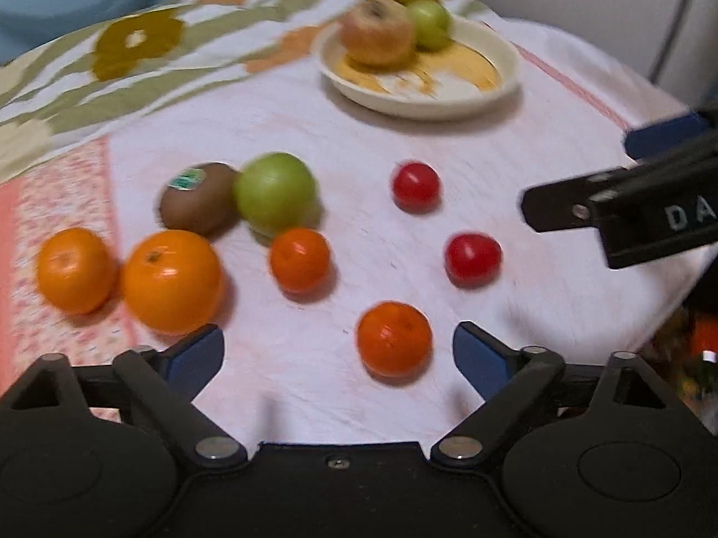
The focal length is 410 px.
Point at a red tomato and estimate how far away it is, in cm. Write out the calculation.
Position in the image: (473, 257)
Edge pixels: (473, 233), (473, 286)
Apparent size = 286 − 233 = 53 px
True size ≈ 3.1 cm
Depth = focal length × true size ÷ apparent size = 410 × 3.1 ÷ 53 = 24.0 cm
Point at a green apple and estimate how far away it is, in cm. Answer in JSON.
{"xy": [430, 18], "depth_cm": 37.5}
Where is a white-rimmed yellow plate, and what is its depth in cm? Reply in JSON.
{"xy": [461, 80], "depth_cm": 36.7}
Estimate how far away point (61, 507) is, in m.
0.039
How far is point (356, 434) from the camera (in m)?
0.190
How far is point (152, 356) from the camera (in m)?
0.104
